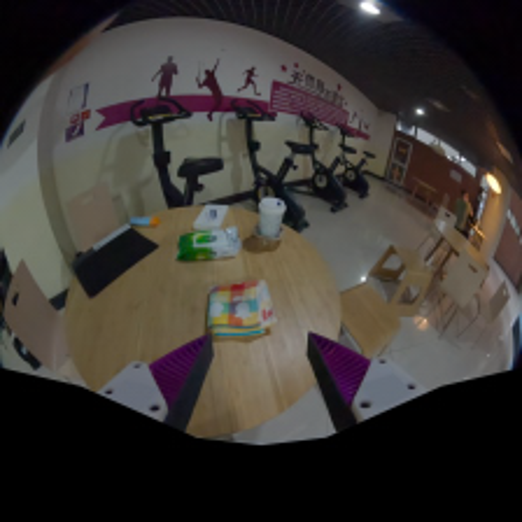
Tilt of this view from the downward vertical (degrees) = 50
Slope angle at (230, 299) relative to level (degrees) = 12
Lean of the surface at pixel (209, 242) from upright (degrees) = 85
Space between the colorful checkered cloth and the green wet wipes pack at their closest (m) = 0.157
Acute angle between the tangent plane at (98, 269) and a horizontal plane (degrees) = 5
